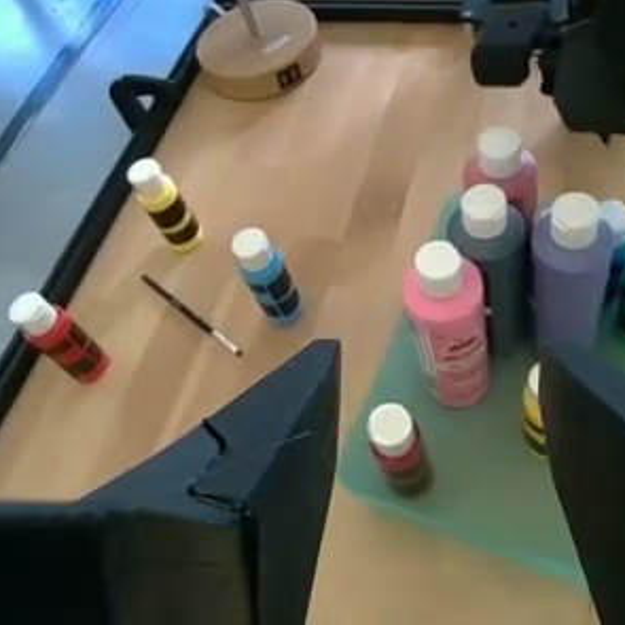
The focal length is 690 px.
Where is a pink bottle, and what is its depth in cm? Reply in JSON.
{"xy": [441, 289], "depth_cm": 39.8}
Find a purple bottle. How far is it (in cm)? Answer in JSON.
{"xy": [573, 236], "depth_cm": 39.9}
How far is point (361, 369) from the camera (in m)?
0.546
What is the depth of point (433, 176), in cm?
65.0
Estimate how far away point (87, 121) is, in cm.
213.4
